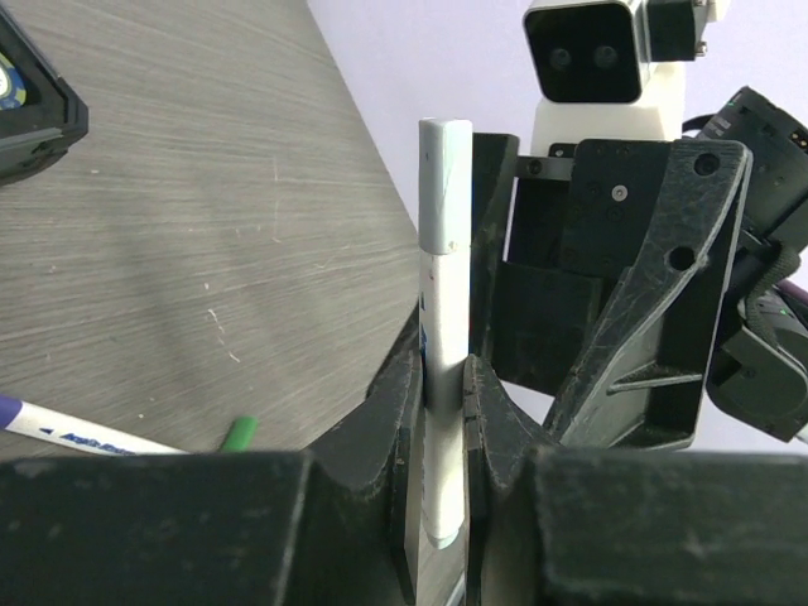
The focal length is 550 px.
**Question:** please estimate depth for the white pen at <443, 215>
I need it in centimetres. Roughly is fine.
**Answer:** The depth is 13 centimetres.

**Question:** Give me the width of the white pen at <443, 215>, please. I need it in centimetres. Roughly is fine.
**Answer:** It measures about 1 centimetre.

